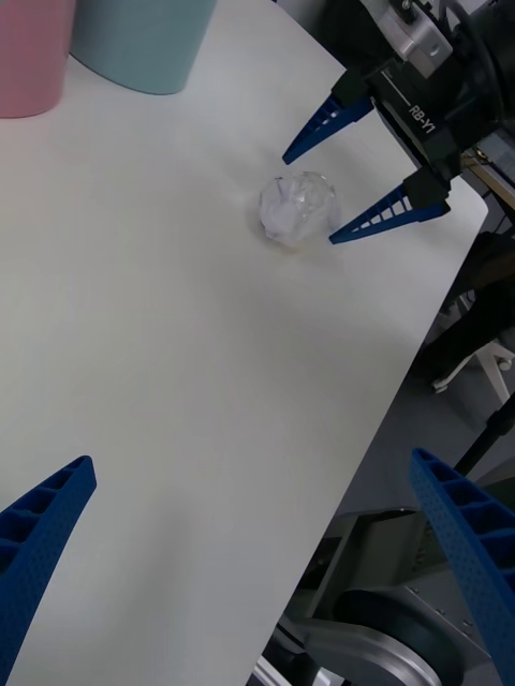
depth of the trash
Tell me briefly. -> Somewhere near 37.8 centimeters.
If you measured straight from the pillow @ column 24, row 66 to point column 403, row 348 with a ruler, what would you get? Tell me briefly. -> I can't spot any pillow.
